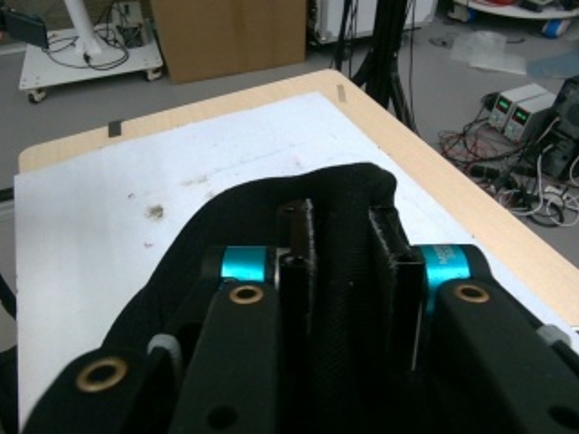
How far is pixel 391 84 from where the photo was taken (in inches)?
59.88

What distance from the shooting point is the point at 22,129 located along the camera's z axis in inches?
71.02

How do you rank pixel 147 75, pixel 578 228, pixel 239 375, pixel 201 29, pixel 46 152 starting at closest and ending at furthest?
pixel 239 375 < pixel 46 152 < pixel 578 228 < pixel 201 29 < pixel 147 75

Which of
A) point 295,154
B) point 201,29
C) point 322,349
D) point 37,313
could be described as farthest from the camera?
point 201,29

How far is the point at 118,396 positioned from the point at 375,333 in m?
0.053

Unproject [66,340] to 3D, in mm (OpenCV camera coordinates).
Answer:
(-225, 125, 395)

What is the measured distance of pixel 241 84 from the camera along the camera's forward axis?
6.718 feet

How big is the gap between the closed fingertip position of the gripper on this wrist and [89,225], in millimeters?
471

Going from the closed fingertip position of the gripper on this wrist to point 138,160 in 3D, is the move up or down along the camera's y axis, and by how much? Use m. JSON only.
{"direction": "up", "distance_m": 0.091}

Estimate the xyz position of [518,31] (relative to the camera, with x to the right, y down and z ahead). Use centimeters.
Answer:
(147.0, -119.2, 248.8)

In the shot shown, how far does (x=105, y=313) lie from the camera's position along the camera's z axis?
41.5 cm

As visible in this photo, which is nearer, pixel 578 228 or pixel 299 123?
pixel 299 123

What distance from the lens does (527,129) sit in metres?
1.600

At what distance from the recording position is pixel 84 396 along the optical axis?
49 mm

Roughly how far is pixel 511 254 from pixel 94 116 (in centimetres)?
189.7

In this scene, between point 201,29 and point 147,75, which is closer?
point 201,29

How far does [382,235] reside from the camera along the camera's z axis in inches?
3.49

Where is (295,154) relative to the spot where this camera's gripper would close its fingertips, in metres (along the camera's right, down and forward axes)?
(0.000, -0.100, 0.481)

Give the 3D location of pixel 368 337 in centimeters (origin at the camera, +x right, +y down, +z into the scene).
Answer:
(1.7, 2.6, 8.4)

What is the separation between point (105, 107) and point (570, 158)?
2.017 meters

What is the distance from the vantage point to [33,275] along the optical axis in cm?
45.2

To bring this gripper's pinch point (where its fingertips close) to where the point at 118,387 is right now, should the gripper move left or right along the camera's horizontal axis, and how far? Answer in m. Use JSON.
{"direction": "left", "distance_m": 0.032}

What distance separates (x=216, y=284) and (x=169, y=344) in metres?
0.018

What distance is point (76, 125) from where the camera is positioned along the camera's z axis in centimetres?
181.7

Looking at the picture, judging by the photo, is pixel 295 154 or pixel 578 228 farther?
pixel 578 228

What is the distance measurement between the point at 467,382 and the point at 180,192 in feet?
1.696

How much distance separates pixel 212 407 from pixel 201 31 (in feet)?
6.935
